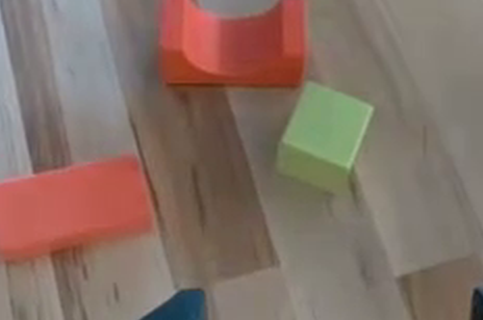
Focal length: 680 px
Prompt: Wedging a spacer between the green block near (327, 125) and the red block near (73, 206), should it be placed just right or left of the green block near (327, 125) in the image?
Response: Left

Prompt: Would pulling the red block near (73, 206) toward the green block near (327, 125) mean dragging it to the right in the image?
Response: Yes

